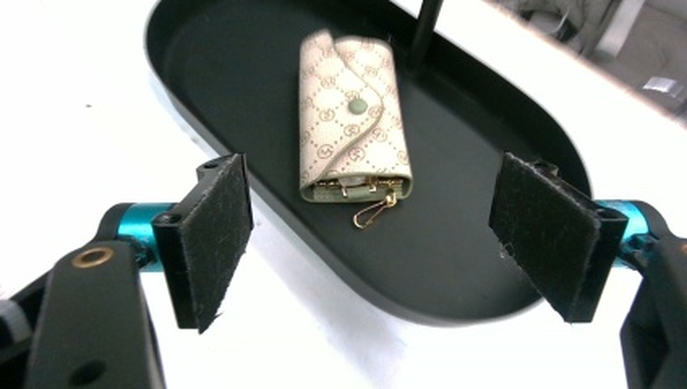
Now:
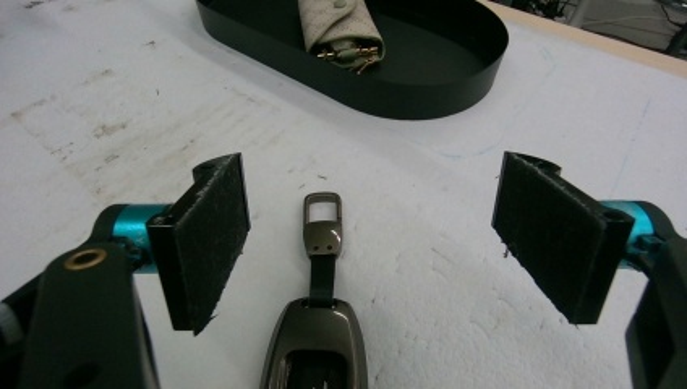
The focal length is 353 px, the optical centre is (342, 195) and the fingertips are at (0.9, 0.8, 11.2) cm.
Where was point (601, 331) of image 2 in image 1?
out of view
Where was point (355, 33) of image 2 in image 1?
[374, 169]
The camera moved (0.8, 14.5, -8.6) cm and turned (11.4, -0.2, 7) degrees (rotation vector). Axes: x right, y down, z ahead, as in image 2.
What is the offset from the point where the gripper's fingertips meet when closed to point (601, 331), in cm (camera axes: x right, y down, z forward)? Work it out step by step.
Same point in image 1: out of view, so can't triangulate
Estimated depth ≈ 16.0 cm
Right of the camera ≈ 11.9 cm
Down from the camera ≈ 6.2 cm
Offset = (right, down, depth) - fingertips = (11.9, 6.2, 16.0) - (0.9, 0.8, 11.2) = (11.0, 5.4, 4.8) cm
Between the fingers? no
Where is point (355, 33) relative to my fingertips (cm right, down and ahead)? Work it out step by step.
Same point in image 1: (374, 169)
Lens distortion: small
Without the rotation = (374, 169) rotated by (-11.4, 0.2, -7) degrees = (376, 236)
Parallax in y = 236 - 33 = 203 px
Pixels from centre = 236 - 195 = 41 px
Depth = (focal length × move down - pixels from centre × move ahead) / parallax = (353 × 14.5 - 41 × (-8.6)) / 203 = (5118.5 - (-352.6)) / 203 = 5471.1 / 203 = 27.0 cm
Right of the camera = (x - centre x) × depth / focal length = (355 - 342) × 27.0 / 353 = 1.0 cm
Down from the camera = (y - centre y) × depth / focal length = (33 - 195) × 27.0 / 353 = -12.4 cm
Offset = (right, down, depth) - fingertips = (1.0, -12.4, 27.0) - (0.9, 0.8, 11.2) = (0.1, -13.2, 15.8) cm
Between the fingers? no
